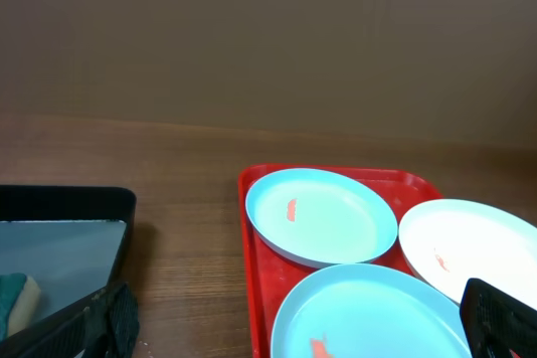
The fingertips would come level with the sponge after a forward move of 10 cm.
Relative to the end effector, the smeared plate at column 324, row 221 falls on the right.
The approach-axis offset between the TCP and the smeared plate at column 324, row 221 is 27 cm.
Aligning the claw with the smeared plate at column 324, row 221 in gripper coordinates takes 3 cm right and 15 cm down.
